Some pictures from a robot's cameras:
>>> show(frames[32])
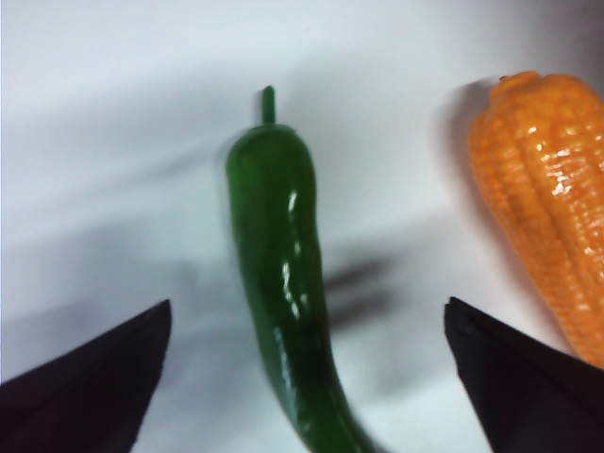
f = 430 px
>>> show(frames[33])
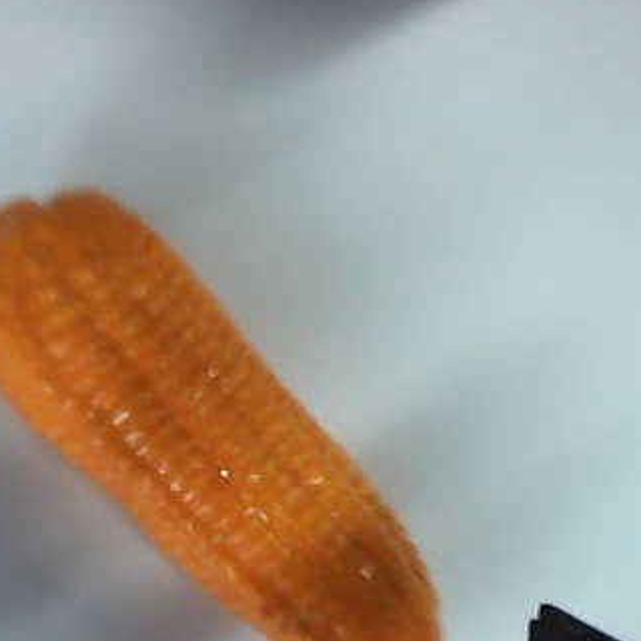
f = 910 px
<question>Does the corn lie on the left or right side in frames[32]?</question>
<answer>right</answer>
